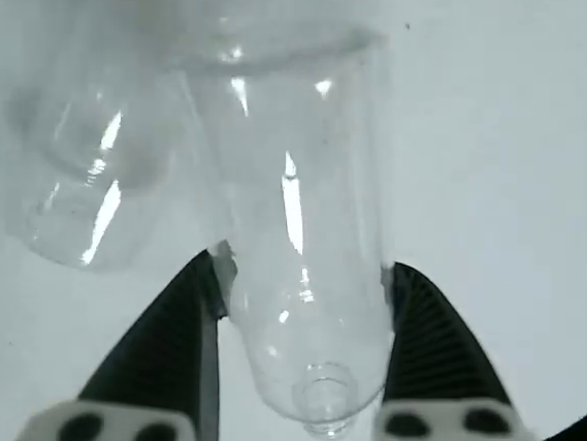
Along the viewing direction, how far away is the surface at 535,54? Reply in plain English.
The camera's distance to the surface at 535,54 comes out to 6.7 inches.

Along the viewing direction, how far away is the surface at 523,220? Reply in plain English.
The camera's distance to the surface at 523,220 comes out to 8.4 inches.

Along the viewing direction, how far away is the surface at 123,194? Reply in plain English.
The camera's distance to the surface at 123,194 comes out to 6.4 inches.

Along the viewing direction, how far away is the surface at 337,55? Reply in plain English.
The camera's distance to the surface at 337,55 comes out to 5.9 inches.

Along the viewing direction, how far away is the surface at 437,418? Reply in plain English.
The camera's distance to the surface at 437,418 comes out to 2.9 inches.

Along the viewing direction, how far away is the surface at 204,182? Reply in plain English.
The camera's distance to the surface at 204,182 comes out to 6.5 inches.

Range to the surface at 254,37? Reply in plain English.
In this image, the depth of the surface at 254,37 is roughly 5.7 inches.

Estimate the distance that separates the surface at 123,194 and the surface at 437,418. Reply in plain English.
The distance from the surface at 123,194 to the surface at 437,418 is 4.9 inches.

